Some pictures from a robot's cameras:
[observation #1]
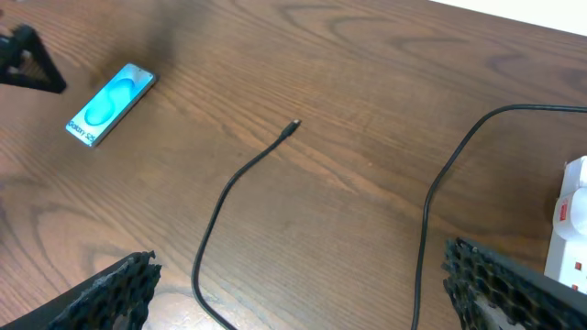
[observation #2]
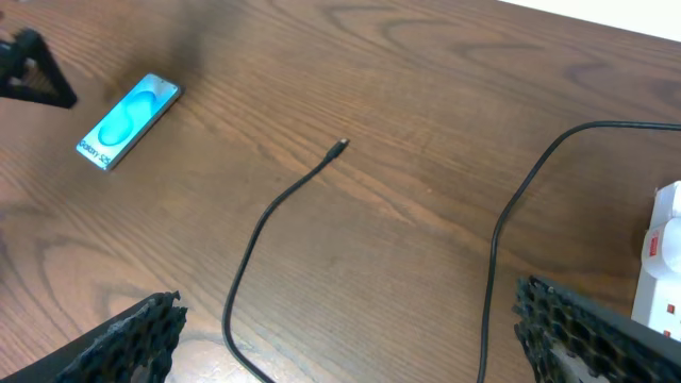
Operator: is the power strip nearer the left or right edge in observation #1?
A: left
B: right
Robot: B
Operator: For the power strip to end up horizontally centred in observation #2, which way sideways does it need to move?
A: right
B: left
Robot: B
